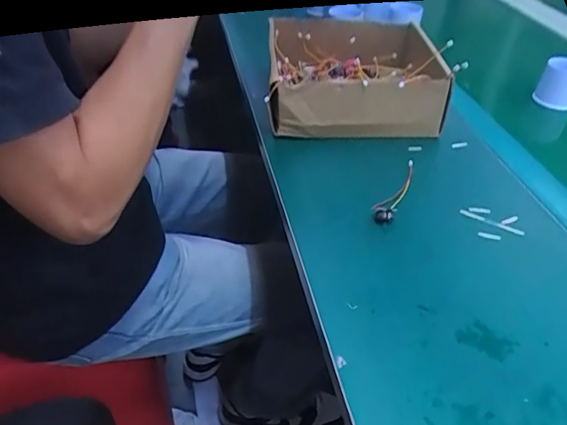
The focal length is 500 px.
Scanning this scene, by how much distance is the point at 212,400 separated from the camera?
103.7cm

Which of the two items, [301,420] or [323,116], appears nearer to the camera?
[323,116]

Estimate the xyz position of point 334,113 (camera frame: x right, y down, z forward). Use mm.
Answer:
(54, -104, 519)

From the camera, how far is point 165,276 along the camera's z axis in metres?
0.627

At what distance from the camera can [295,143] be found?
0.528 m

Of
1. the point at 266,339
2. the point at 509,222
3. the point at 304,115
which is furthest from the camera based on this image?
the point at 266,339

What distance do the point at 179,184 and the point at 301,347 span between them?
38.4 centimetres

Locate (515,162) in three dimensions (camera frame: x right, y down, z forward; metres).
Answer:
(0.245, -0.053, 0.523)

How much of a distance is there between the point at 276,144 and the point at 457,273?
0.227m

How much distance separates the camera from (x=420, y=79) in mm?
498

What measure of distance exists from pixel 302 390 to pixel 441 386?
700 mm

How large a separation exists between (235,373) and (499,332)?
0.731 m

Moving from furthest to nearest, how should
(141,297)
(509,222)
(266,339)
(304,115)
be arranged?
(266,339), (141,297), (304,115), (509,222)

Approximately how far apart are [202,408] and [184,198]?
48.0 cm

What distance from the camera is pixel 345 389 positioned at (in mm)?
326

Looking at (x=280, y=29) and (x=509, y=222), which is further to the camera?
(x=280, y=29)

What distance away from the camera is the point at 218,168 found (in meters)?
0.845

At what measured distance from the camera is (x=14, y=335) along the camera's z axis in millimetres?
696

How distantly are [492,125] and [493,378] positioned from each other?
323 millimetres

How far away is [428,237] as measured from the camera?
436mm

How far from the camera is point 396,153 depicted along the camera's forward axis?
1.696 feet

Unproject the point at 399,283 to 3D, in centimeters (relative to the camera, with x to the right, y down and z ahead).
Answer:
(9.4, 5.7, 40.2)

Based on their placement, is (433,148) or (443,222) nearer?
(443,222)
